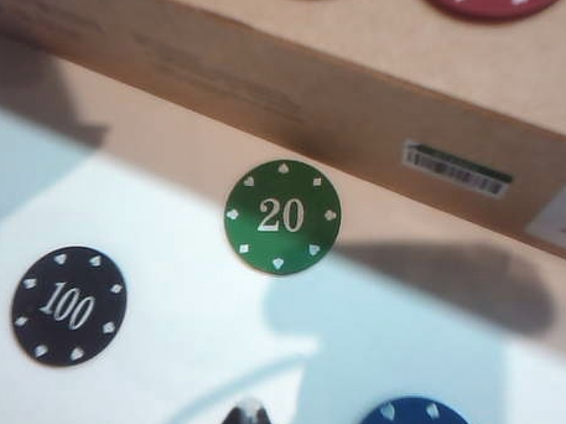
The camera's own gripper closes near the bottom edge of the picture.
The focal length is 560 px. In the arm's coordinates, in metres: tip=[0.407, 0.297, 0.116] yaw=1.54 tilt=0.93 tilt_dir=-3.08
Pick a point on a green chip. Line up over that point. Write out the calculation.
Green chip: pixel (284, 205)
Going straight down, the gripper lands at: (304, 410)
Offset right in the picture ≈ -0.008 m
Offset up in the picture ≈ 0.063 m
Picture right, in the arm's axes = (cos(yaw), sin(yaw)) = (cos(1.54), sin(1.54)) = (0.031, 1.000)
Picture up, in the arm's axes = (-sin(yaw), cos(yaw)) = (-1.000, 0.031)
Move = offset right × picture right + offset up × picture up = -0.008 × (0.031, 1.000) + 0.063 × (-1.000, 0.031) = (-0.063, -0.006) m
Target = tip + move = (0.407, 0.297) + (-0.063, -0.006) = (0.344, 0.291) m
Distance to move = √((-0.063)² + (-0.006)²) = 0.063 m
Lined up already (within 0.02 m)? 0.063 ≥ 0.02, so no
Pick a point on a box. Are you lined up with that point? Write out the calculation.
Box: pixel (536, 127)
Going straight down, the gripper lands at: (304, 410)
Offset right in the picture ≈ 0.055 m
Offset up in the picture ≈ 0.056 m
Picture right, in the arm's axes = (cos(yaw), sin(yaw)) = (cos(1.54), sin(1.54)) = (0.031, 1.000)
Picture up, in the arm's axes = (-sin(yaw), cos(yaw)) = (-1.000, 0.031)
Move = offset right × picture right + offset up × picture up = 0.055 × (0.031, 1.000) + 0.056 × (-1.000, 0.031) = (-0.054, 0.057) m
Target = tip + move = (0.407, 0.297) + (-0.054, 0.057) = (0.353, 0.354) m
Distance to move = √((-0.054)² + 0.057²) = 0.079 m
Lined up (within 0.02 m)? 0.079 ≥ 0.02, so no
